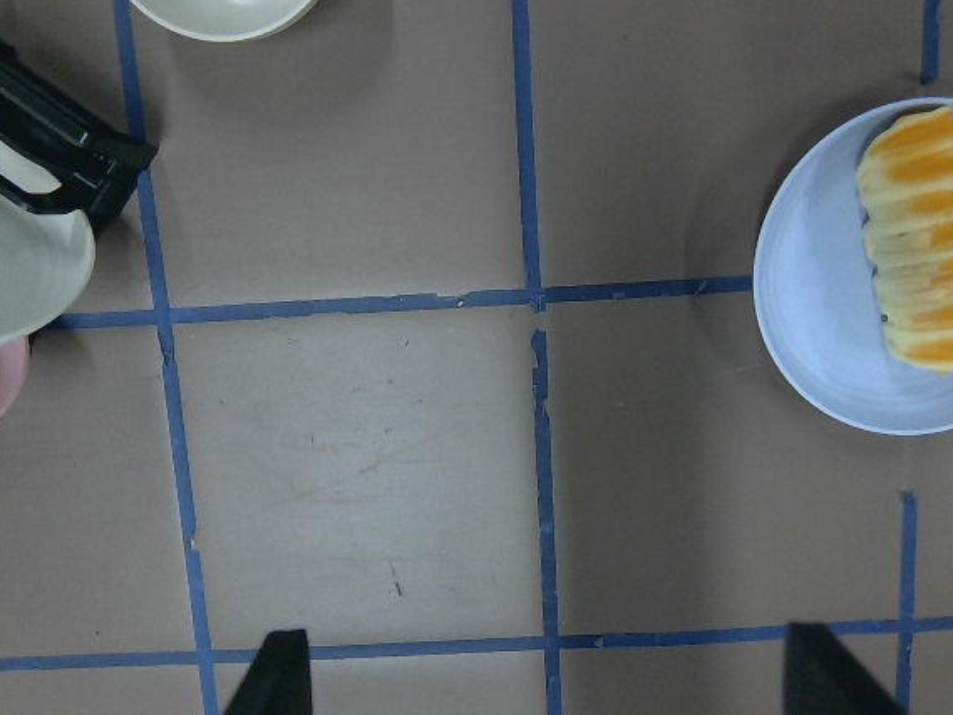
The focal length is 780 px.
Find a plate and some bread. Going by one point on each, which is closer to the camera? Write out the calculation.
Plate: pixel (813, 315), depth ≈ 49.0 cm
Bread: pixel (932, 240), depth ≈ 43.8 cm
Depths: 43.8 < 49.0
Answer: bread
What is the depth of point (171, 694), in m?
0.545
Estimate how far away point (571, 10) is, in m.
0.464
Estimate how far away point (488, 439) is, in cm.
51.0
